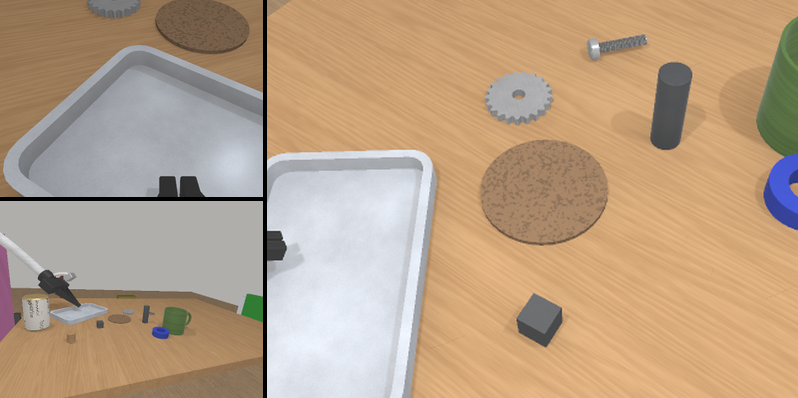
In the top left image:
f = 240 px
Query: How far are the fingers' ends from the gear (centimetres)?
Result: Around 21.2 centimeters, I'd say.
